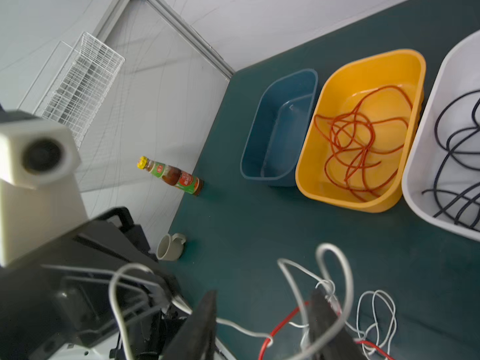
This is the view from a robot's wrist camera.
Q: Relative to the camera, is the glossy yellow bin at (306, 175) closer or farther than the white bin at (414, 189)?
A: farther
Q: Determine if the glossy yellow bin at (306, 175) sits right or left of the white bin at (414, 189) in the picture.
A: left
